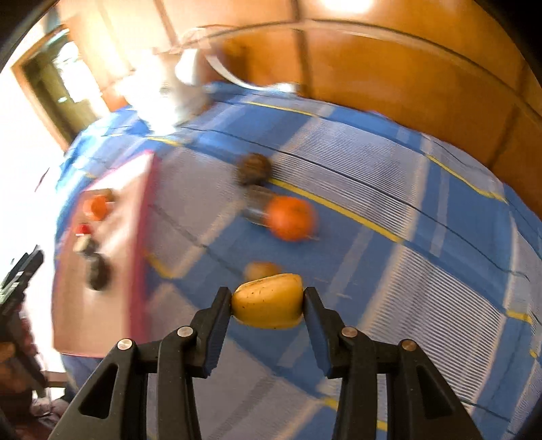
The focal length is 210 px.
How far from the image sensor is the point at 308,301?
0.10m

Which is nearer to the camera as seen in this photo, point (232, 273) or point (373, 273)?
point (373, 273)

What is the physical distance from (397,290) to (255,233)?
0.14 m

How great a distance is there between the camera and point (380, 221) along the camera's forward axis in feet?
0.61

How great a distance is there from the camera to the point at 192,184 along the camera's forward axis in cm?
25.5

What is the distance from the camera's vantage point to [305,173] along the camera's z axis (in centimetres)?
23.0

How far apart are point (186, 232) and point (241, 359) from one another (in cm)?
14.4

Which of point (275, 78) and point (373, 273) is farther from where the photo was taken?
point (275, 78)

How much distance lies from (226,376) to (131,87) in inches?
21.35

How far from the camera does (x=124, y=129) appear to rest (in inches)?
19.10

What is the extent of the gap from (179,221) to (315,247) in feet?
0.51

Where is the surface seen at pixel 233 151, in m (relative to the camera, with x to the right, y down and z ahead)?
(-0.046, -0.119, 0.272)

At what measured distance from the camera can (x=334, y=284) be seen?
16.7 cm

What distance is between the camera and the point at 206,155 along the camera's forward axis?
0.914 ft

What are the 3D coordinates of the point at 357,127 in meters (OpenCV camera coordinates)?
(0.136, -0.163, 0.259)

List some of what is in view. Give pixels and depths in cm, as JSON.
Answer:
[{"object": "blue plaid tablecloth", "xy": [423, 271], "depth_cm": 15.2}]

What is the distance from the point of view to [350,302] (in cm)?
15.6

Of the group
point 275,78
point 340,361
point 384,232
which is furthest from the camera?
point 275,78
